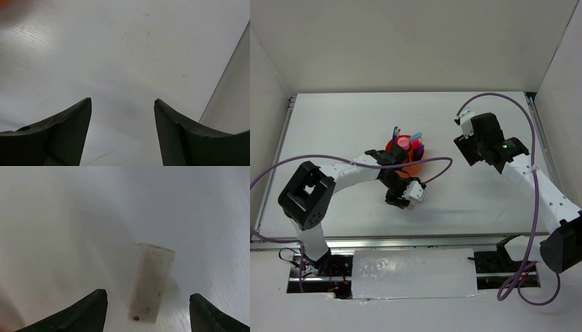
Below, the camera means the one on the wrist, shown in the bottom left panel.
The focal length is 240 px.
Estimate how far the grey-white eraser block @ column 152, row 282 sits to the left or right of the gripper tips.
right 0.3 centimetres
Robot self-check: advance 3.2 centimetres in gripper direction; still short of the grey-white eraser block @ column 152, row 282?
no
